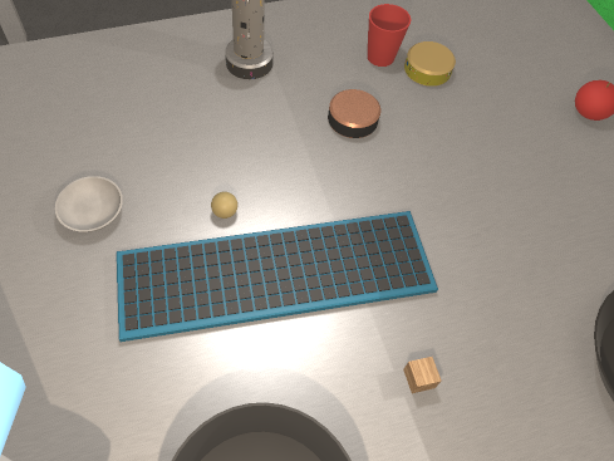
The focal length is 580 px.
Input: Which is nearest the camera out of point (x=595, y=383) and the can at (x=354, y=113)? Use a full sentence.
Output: Between point (x=595, y=383) and the can at (x=354, y=113), the one more in the foreground is point (x=595, y=383).
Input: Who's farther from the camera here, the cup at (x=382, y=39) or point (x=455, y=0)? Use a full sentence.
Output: Measured from the camera, the farther of the cup at (x=382, y=39) and point (x=455, y=0) is point (x=455, y=0).
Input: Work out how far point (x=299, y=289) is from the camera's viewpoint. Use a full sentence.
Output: Measured from the camera, point (x=299, y=289) is 798 mm away.
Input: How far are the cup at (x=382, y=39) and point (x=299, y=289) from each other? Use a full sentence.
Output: The Euclidean distance from the cup at (x=382, y=39) to point (x=299, y=289) measures 472 mm.
